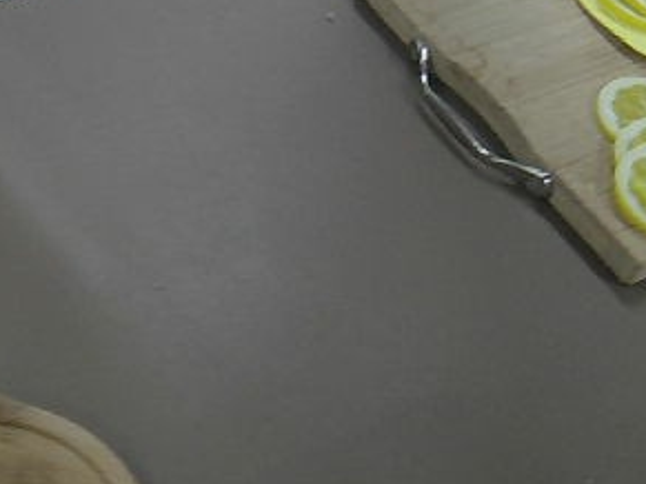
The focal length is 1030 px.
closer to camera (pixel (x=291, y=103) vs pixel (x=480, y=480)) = pixel (x=480, y=480)
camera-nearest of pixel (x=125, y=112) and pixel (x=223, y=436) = pixel (x=223, y=436)
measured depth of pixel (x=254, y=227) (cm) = 48.3
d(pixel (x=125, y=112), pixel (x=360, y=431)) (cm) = 20.7
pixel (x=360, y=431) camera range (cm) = 42.0
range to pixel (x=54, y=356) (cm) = 41.8
